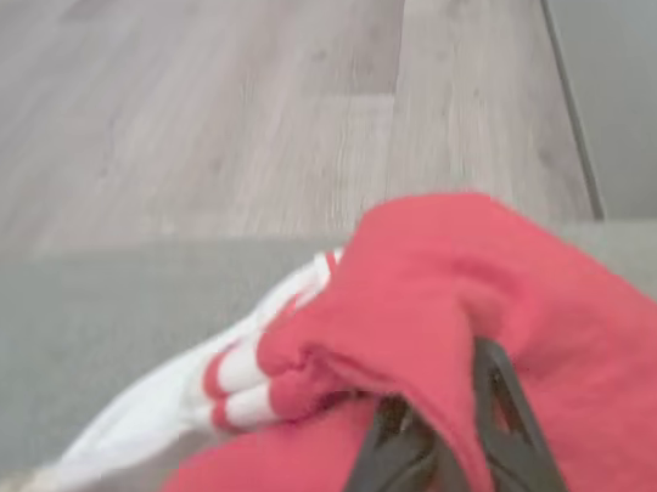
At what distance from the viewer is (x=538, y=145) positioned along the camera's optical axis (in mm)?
896

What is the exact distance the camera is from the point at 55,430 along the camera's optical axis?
207mm

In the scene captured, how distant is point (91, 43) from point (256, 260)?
1206 mm

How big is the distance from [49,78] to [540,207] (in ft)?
3.060

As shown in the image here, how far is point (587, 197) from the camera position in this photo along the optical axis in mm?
795

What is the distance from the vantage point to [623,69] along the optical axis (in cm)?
56.3

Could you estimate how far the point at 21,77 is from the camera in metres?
1.240

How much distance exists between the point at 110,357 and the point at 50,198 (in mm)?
799

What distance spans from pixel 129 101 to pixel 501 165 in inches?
25.63

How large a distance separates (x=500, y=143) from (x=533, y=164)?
0.070m

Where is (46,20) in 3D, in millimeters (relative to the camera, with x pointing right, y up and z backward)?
(-576, 468, -1424)

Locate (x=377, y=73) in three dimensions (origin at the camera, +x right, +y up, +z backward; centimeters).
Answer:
(9.2, 30.8, -110.9)

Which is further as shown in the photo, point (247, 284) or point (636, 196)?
point (636, 196)

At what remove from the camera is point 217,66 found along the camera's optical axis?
1189 millimetres

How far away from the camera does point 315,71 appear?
1139 mm

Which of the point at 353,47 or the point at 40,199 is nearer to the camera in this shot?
the point at 40,199

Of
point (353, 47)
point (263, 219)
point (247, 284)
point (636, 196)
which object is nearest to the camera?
point (247, 284)

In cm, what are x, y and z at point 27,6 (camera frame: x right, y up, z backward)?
(-64.2, 51.7, -149.0)

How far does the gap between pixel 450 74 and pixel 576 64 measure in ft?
1.110

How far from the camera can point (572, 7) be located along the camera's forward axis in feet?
2.646

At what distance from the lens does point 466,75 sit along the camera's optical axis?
1070mm

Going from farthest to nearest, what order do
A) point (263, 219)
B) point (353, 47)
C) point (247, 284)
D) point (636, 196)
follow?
point (353, 47)
point (263, 219)
point (636, 196)
point (247, 284)

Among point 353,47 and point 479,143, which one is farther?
point 353,47
